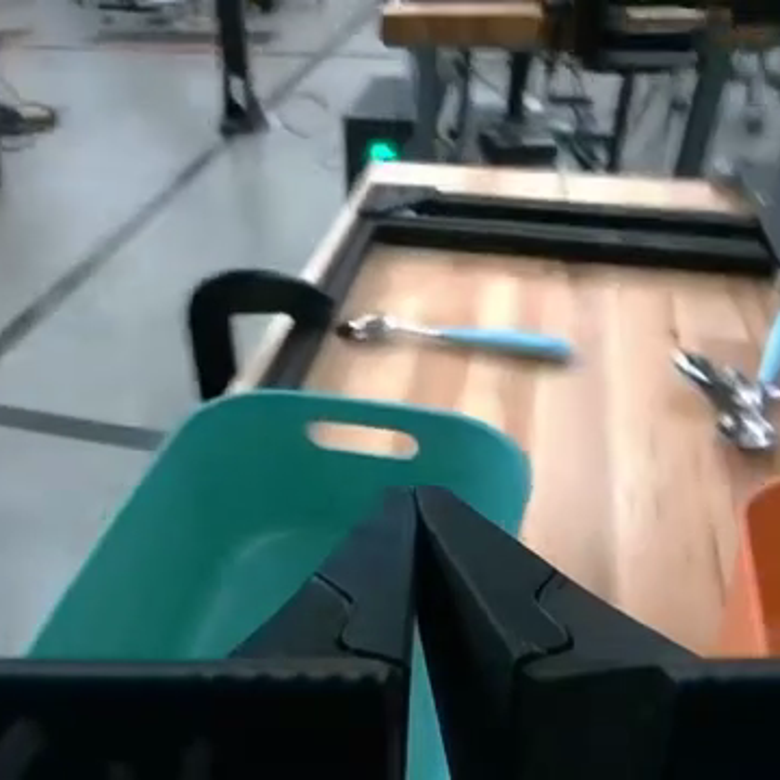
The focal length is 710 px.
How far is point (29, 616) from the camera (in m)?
1.289
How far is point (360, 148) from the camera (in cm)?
198.4
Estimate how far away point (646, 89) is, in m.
2.848
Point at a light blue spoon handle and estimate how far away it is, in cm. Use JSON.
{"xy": [514, 343], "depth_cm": 45.3}
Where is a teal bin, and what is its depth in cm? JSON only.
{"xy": [250, 499], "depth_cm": 32.3}
